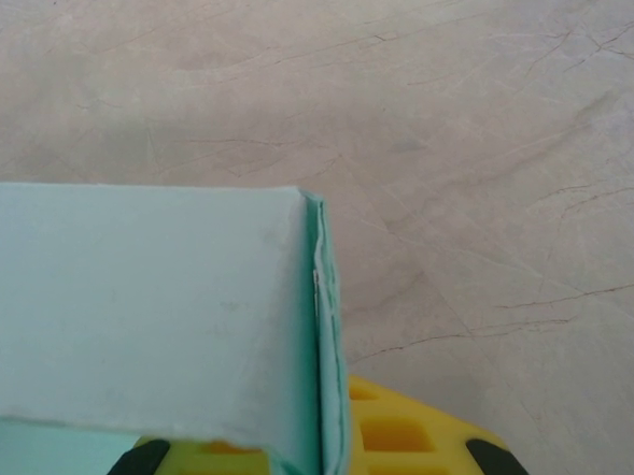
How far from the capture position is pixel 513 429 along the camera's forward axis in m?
0.12

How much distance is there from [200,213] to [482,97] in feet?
0.48

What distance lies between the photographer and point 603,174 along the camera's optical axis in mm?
146

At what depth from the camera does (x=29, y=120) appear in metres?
0.23

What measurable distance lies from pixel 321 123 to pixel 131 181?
0.09m

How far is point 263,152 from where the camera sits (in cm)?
18.5

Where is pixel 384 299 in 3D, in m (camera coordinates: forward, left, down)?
(0.148, -0.024, 0.022)

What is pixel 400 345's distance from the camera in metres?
0.14

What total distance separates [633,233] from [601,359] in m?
0.04

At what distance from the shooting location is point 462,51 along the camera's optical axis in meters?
0.18

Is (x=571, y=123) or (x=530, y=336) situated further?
(x=571, y=123)

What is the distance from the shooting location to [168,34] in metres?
0.23

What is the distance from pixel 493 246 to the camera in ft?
0.48

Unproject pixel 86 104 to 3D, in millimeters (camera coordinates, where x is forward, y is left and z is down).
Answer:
(227, 126, -73)

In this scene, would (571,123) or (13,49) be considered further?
(13,49)

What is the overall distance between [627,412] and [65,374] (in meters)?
0.14

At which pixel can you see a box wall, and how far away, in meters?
(130, 299), 0.052 meters

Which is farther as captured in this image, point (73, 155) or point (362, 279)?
point (73, 155)
